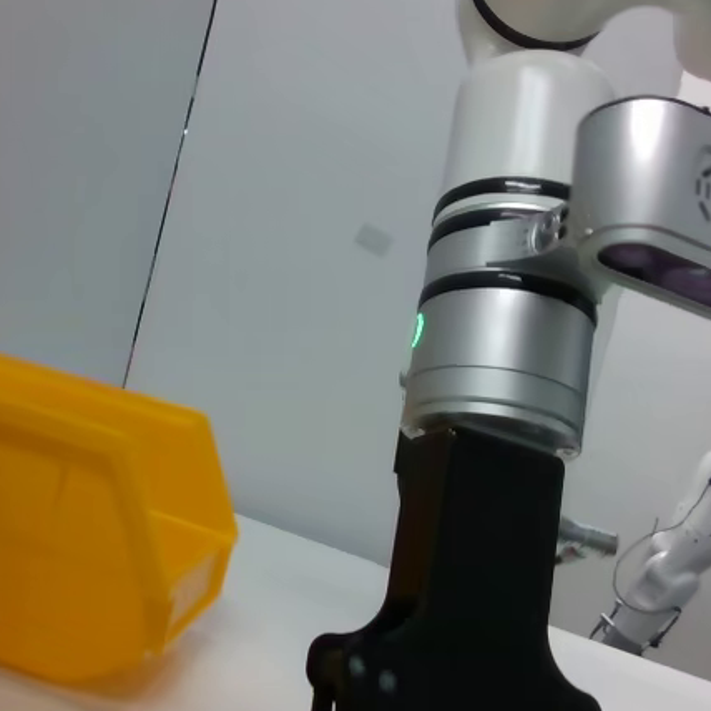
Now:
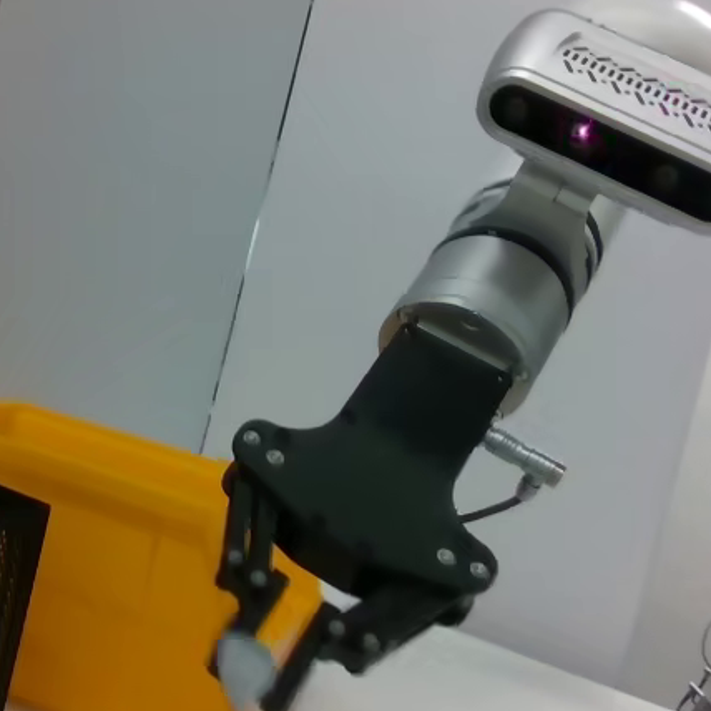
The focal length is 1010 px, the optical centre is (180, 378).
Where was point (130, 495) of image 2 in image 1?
[36, 425]
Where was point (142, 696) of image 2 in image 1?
[49, 628]
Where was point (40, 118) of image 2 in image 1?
out of view
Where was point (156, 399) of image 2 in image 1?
[74, 333]
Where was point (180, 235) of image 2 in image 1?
[97, 163]
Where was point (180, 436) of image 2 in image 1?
[99, 371]
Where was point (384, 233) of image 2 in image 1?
[305, 164]
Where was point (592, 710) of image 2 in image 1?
hidden
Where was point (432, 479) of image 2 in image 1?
moved
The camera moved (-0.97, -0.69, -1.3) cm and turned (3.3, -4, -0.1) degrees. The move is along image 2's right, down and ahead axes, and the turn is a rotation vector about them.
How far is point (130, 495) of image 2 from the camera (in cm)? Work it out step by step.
Match in image 1: (36, 425)
Lens distortion: small
Corrected for the turn = (36, 425) rotated by (-3.3, 4, 0.1) degrees = (107, 483)
Shift in x = 107 − 130 = -23 px
Pixels from centre = 107 − 180 = -73 px
Depth = (focal length × move right − pixels from centre × move ahead) / shift = (1010 × (-0.97) − (-73) × (-1.3)) / (-23) = (-979.7 − 94.9) / (-23) = -1074.6 / (-23) = 46.7 cm
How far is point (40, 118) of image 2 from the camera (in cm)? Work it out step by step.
Match in image 1: out of view, so can't triangulate
Depth by eye ≈ 67.0 cm
